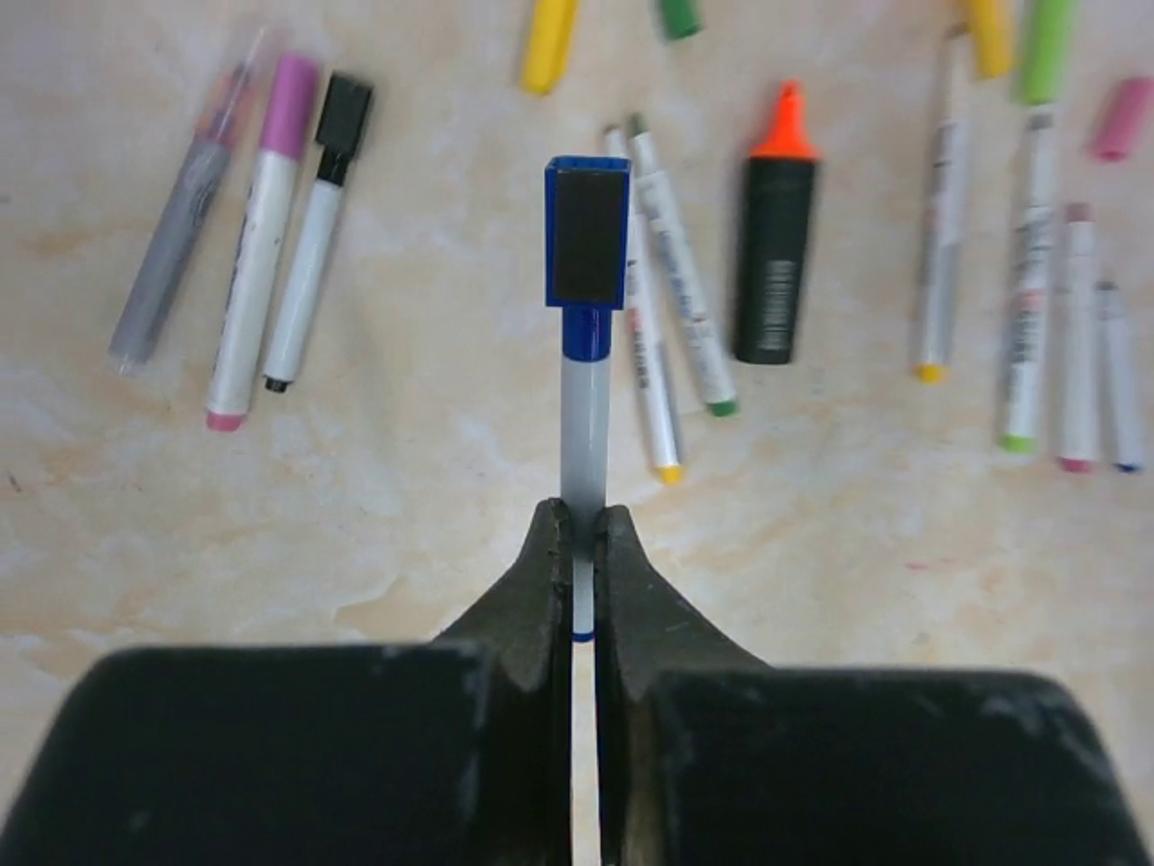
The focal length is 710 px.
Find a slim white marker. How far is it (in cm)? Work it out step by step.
Position in the image: (294, 85)
Edges: (221, 429), (300, 57)
Size in pixels = √((300 - 221)² + (429 - 57)²) = 380 px
True size ≈ 12.2 cm
Depth = focal length × true size / size in pixels = 710 × 12.2 / 380 = 22.8 cm
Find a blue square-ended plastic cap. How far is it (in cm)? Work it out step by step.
Position in the image: (586, 188)
Edges: (581, 306), (588, 158)
Size in pixels = √((588 - 581)² + (306 - 158)²) = 148 px
True size ≈ 2.3 cm
Depth = focal length × true size / size in pixels = 710 × 2.3 / 148 = 11.0 cm
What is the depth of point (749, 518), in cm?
28.7
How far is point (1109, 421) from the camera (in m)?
0.31
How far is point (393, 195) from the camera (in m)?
0.24
